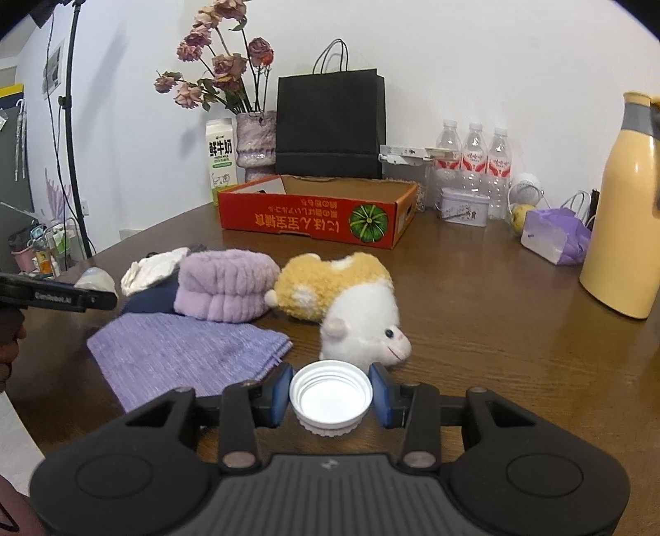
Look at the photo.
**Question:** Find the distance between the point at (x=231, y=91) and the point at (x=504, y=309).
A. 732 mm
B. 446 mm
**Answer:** A.

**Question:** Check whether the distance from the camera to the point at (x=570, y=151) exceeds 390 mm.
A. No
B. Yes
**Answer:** B.

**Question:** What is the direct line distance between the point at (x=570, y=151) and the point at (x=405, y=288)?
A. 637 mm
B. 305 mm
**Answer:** A.

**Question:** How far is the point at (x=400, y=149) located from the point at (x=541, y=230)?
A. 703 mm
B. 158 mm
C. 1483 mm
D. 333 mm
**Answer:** D.

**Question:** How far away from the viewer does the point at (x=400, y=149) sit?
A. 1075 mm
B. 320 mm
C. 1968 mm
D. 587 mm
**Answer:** D.

